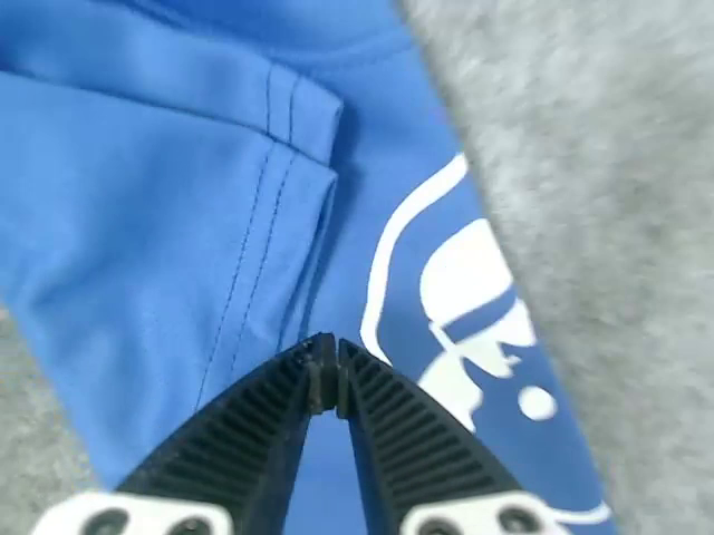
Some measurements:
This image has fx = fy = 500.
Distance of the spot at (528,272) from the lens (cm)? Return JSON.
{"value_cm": 15}
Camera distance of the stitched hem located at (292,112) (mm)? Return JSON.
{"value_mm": 124}
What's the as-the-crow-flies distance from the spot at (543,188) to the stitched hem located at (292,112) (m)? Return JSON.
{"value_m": 0.07}
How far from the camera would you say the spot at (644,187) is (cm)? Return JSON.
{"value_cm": 14}
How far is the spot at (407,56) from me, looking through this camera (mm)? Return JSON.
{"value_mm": 127}
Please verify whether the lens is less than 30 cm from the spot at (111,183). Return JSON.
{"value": true}
